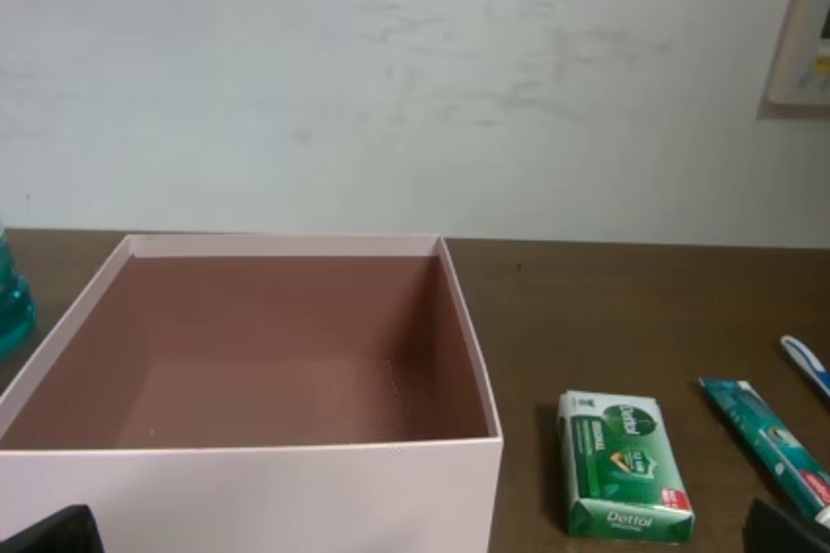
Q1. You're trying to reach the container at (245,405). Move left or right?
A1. Confirmed: left.

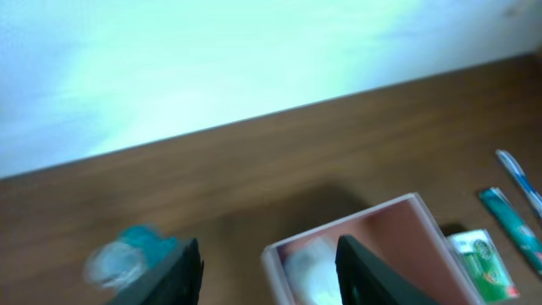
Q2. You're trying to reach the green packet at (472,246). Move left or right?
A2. Confirmed: right.

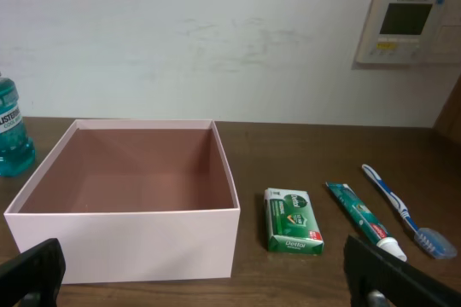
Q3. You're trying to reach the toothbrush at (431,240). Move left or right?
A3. Confirmed: right.

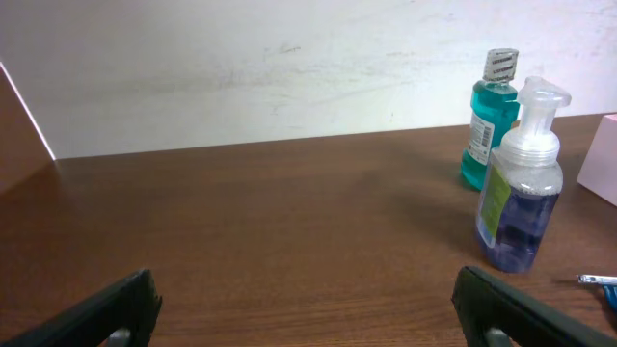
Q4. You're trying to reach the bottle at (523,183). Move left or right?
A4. Confirmed: right.

